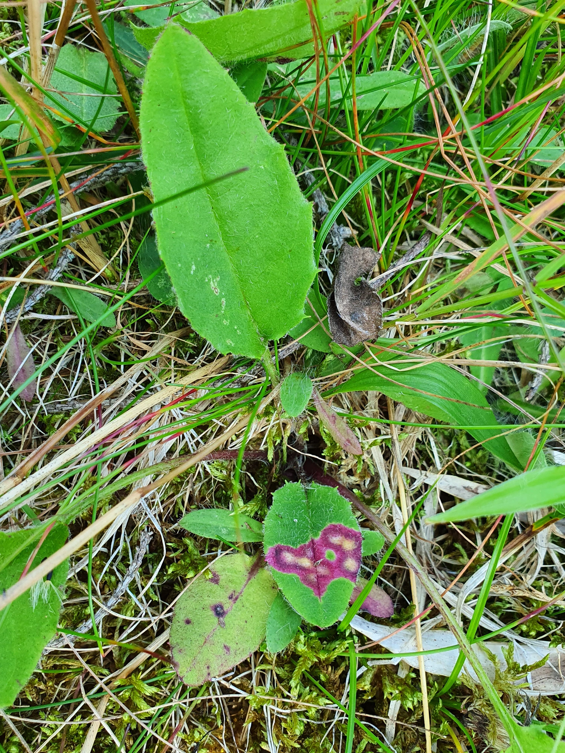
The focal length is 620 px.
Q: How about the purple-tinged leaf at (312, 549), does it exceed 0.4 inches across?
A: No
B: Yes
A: B: Yes
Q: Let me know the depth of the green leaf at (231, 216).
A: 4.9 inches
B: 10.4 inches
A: A: 4.9 inches
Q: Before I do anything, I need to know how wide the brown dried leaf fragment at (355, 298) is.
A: 0.5 inches
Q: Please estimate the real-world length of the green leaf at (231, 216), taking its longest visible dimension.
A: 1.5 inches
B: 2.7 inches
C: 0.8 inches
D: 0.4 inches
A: B: 2.7 inches
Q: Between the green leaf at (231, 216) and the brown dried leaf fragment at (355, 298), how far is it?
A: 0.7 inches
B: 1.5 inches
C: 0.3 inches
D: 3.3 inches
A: B: 1.5 inches
